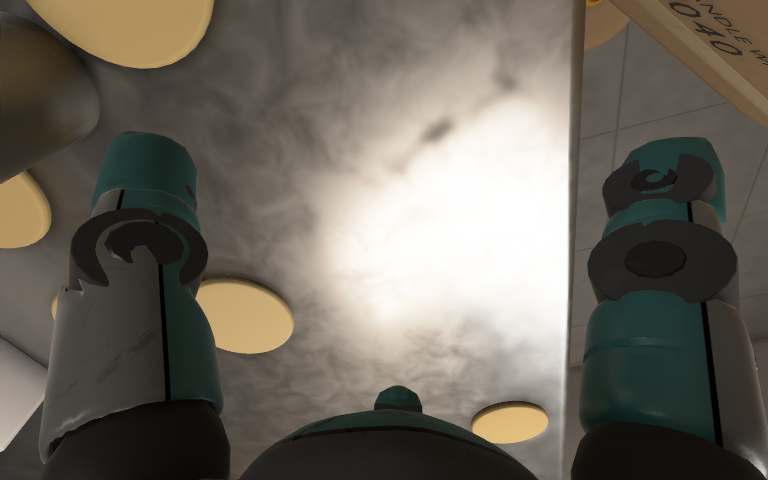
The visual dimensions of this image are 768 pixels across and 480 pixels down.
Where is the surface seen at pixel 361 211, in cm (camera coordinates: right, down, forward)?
(-2.9, -3.6, 45.8)

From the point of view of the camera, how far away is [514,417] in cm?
74.1

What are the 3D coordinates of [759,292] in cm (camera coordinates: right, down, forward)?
(171.2, 23.9, 164.6)

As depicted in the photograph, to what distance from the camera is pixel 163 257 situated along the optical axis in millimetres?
70

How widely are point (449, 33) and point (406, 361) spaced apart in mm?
517

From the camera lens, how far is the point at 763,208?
137.5cm

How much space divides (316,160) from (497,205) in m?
0.229

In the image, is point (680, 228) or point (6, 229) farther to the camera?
point (6, 229)

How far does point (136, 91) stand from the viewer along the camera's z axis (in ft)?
1.215

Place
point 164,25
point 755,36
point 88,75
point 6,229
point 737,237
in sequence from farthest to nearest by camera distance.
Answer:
point 737,237 > point 6,229 > point 88,75 > point 164,25 > point 755,36

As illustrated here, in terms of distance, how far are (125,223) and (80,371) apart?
30 mm

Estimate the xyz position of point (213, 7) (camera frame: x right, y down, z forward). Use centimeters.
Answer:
(-15.4, -21.1, 32.7)

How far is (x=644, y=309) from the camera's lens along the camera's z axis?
0.202 feet

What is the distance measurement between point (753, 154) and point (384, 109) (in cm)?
154.5

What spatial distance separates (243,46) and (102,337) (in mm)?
364

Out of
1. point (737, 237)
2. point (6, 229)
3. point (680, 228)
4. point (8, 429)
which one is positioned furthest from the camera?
point (737, 237)

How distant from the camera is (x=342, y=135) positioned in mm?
399

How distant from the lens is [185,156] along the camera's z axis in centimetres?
9.9

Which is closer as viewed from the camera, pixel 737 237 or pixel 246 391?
pixel 246 391

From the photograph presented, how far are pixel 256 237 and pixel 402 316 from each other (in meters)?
0.255

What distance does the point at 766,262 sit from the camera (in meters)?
1.538

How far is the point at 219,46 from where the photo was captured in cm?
34.6

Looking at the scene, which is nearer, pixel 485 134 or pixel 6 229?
pixel 485 134
